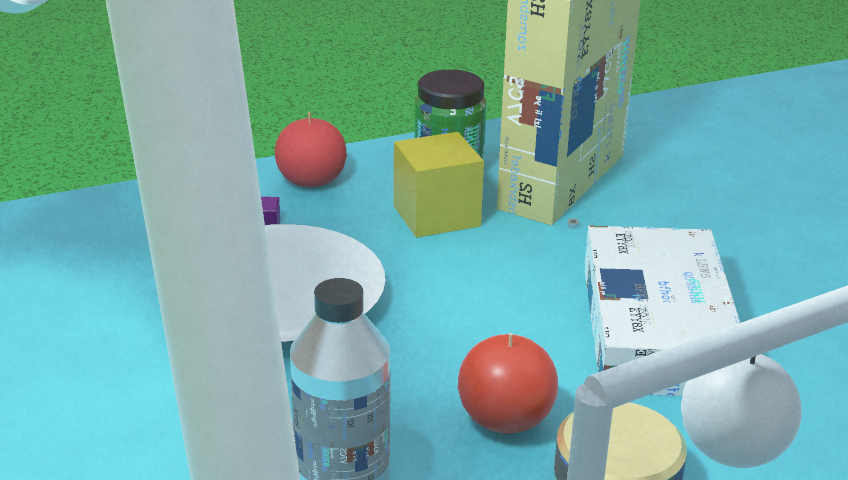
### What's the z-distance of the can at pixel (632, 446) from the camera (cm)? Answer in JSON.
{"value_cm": 80.7}

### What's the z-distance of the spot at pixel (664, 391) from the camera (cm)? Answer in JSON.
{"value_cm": 90.7}

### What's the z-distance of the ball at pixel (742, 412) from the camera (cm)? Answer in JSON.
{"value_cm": 43.3}

